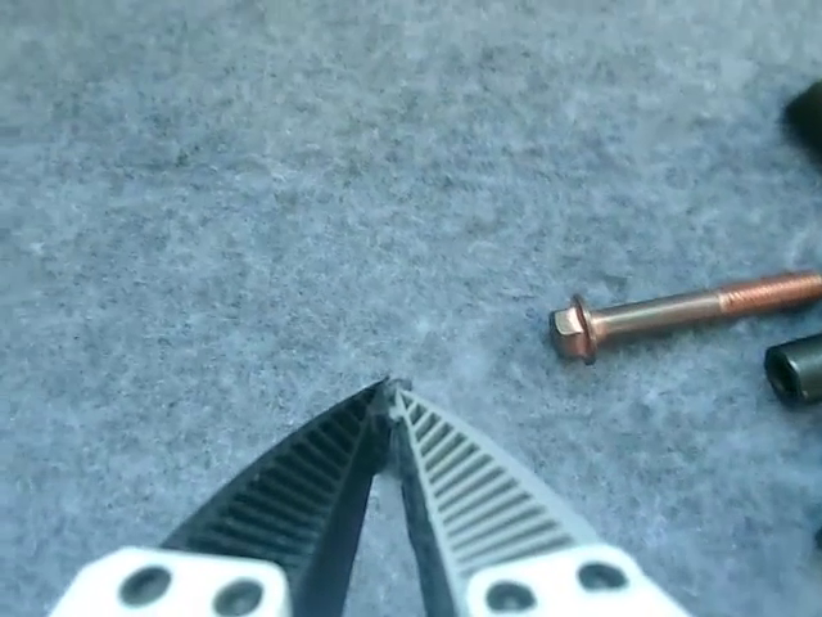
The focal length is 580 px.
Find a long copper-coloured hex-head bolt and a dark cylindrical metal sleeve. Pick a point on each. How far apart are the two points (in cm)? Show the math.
Long copper-coloured hex-head bolt: pixel (680, 305), depth ≈ 16.4 cm
Dark cylindrical metal sleeve: pixel (796, 369), depth ≈ 15.2 cm
Offset in the image plane ≈ 3.0 cm
Depth offset = 16.4 − 15.2 = 1.2 cm
Distance = √(offset in the image plane² + depth offset²) = √(3.0² + 1.2²) = 3.2 cm
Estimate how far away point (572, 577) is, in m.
0.07
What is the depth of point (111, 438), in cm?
19.6
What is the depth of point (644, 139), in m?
0.18
